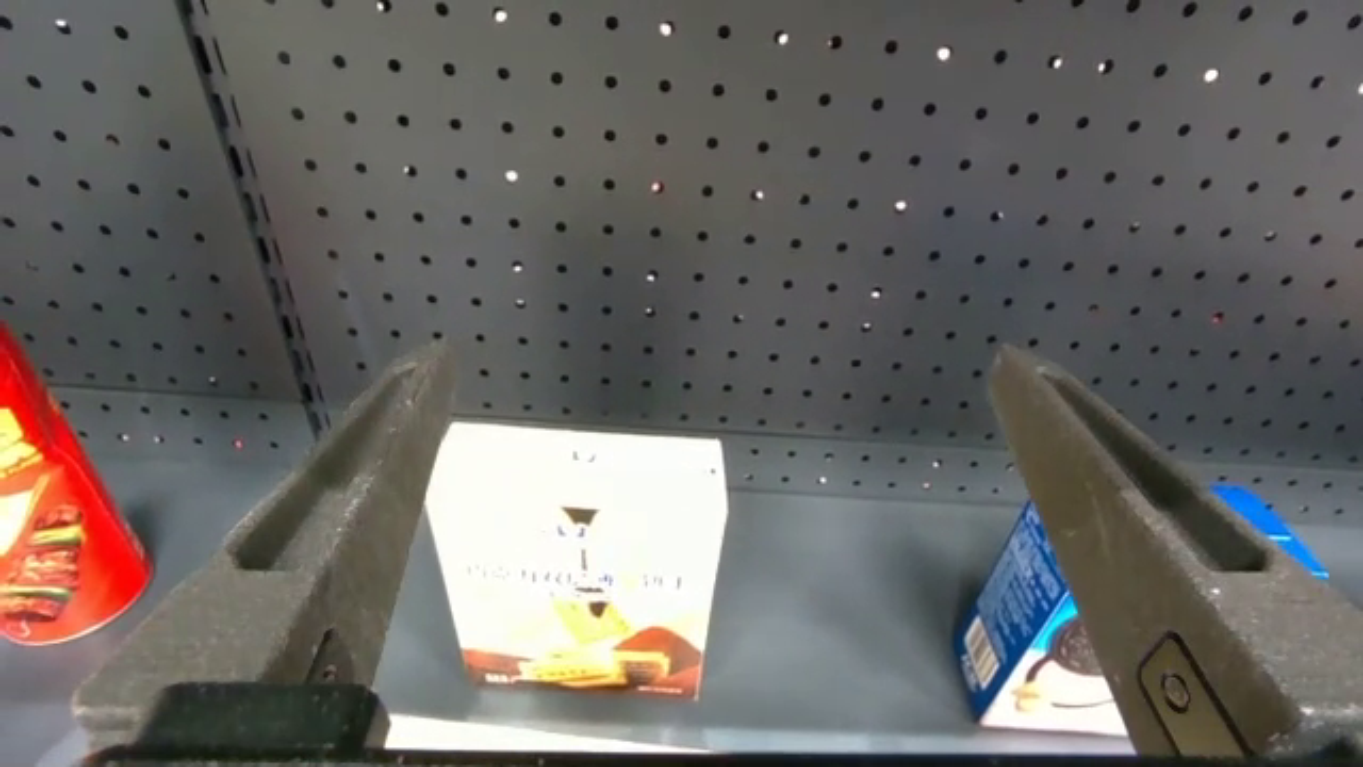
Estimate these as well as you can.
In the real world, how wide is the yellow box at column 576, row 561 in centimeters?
11.8

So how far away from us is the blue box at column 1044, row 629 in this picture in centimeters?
32.4

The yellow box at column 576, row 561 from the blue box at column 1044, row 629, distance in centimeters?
22.1

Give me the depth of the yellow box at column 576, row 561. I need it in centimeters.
29.4

